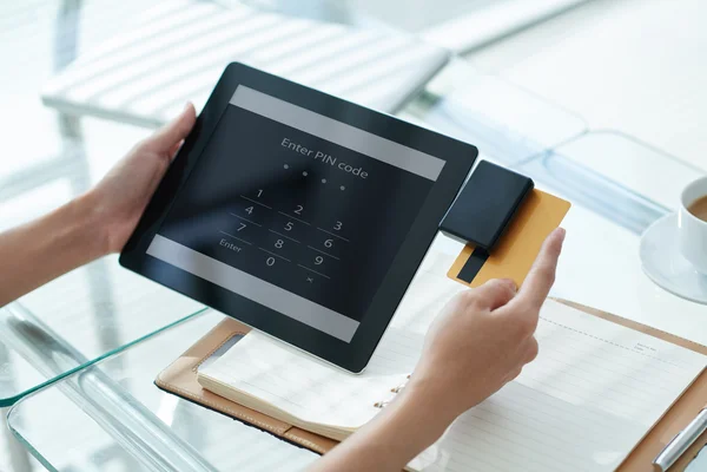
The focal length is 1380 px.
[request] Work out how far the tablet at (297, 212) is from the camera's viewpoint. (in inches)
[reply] 39 in.
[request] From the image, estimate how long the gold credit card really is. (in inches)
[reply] 4 in.
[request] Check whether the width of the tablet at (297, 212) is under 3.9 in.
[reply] Nope.
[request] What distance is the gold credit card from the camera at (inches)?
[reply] 38 in.
